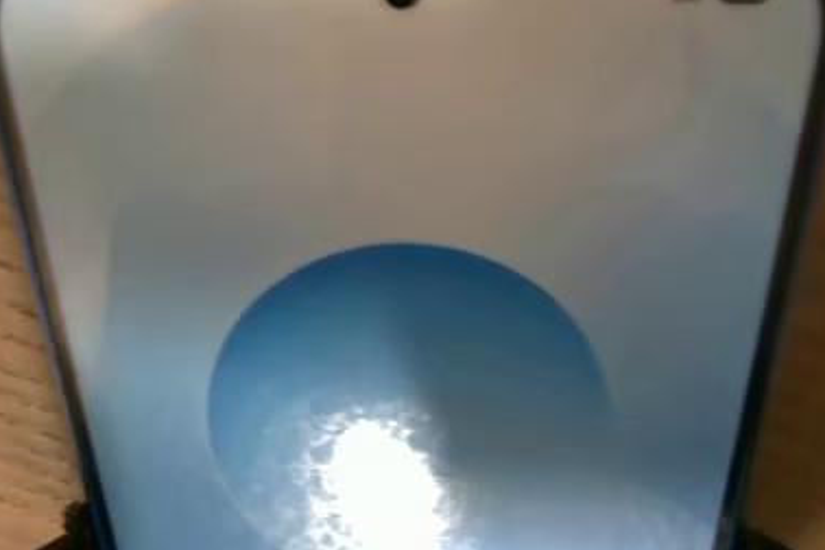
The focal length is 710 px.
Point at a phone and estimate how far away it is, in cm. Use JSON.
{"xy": [411, 153], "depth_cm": 6.7}
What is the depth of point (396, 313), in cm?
7.4
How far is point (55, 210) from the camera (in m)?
0.072
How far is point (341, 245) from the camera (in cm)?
7.1
